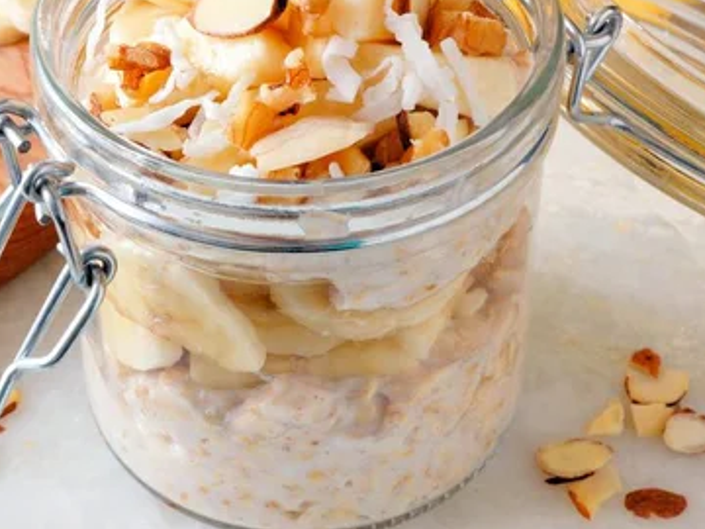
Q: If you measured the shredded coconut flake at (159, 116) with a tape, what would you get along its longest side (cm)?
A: 1.9 cm.
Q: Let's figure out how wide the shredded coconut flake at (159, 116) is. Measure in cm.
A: 0.3 cm.
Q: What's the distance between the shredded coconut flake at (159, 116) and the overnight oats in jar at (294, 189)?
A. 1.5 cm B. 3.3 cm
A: B
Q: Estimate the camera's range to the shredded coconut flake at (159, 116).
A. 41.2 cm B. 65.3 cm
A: A
